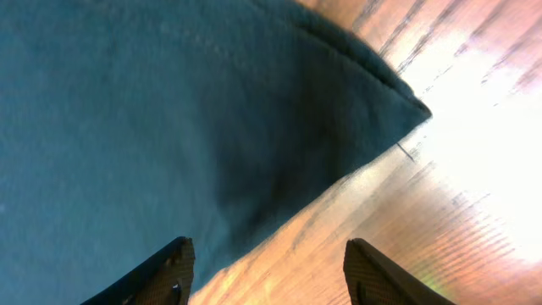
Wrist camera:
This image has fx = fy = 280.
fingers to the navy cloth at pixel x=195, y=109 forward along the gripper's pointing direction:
24 mm
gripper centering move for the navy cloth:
26 mm to the left / 44 mm up
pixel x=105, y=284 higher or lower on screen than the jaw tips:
lower
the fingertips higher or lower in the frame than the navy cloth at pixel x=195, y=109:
lower
